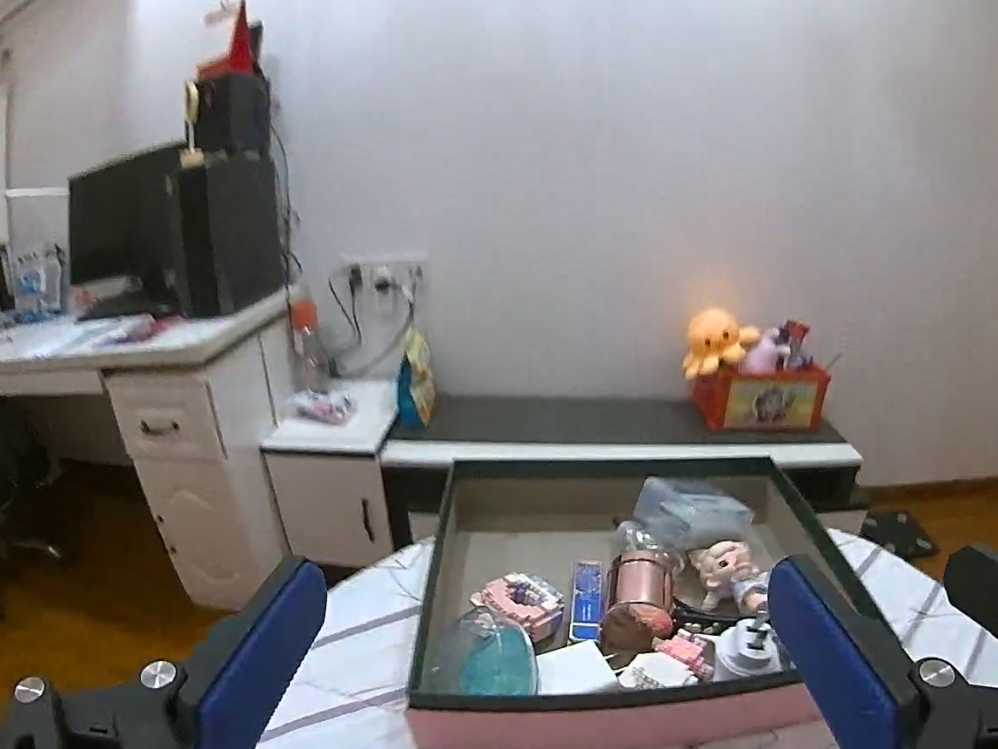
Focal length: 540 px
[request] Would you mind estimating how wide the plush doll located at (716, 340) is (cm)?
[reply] 15
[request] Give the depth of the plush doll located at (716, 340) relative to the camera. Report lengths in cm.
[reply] 123
